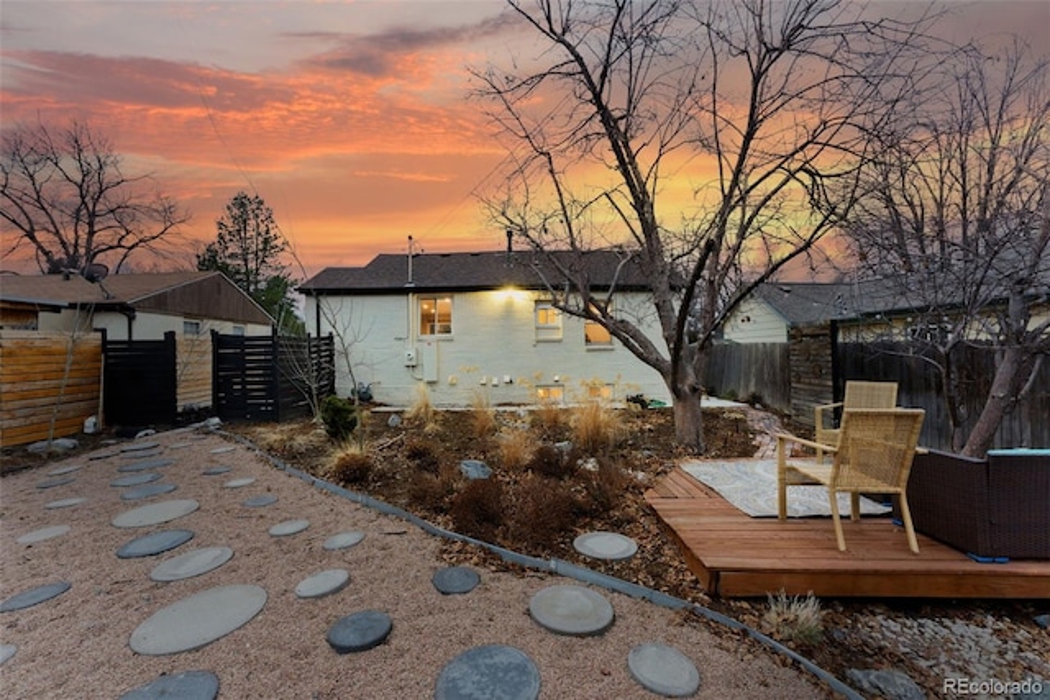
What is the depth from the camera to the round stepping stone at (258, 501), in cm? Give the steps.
Edges: (244, 505), (276, 497)
True span parallel to the image plane ≈ 32.8 cm
Span in pixels = √((276 - 244)² + (505 - 497)²) = 33 px
Focal length ≈ 440 px
Depth = focal length · true span / span in pixels = 440 · 32.8 / 33 = 437.3 cm
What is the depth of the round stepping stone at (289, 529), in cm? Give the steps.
Edges: (268, 532), (310, 524)
True span parallel to the image plane ≈ 35.5 cm
Span in pixels = √((310 - 268)² + (532 - 524)²) = 43 px
Depth = focal length · true span / span in pixels = 440 · 35.5 / 43 = 363.3 cm
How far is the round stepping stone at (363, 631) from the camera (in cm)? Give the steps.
Edges: (325, 640), (393, 622)
True span parallel to the image plane ≈ 36.5 cm
Span in pixels = √((393 - 325)² + (640 - 622)²) = 70 px
Depth = focal length · true span / span in pixels = 440 · 36.5 / 70 = 229.4 cm
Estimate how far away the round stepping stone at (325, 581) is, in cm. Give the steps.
Edges: (294, 591), (350, 576)
True span parallel to the image plane ≈ 36.9 cm
Span in pixels = √((350 - 294)² + (591 - 576)²) = 58 px
Depth = focal length · true span / span in pixels = 440 · 36.9 / 58 = 279.9 cm
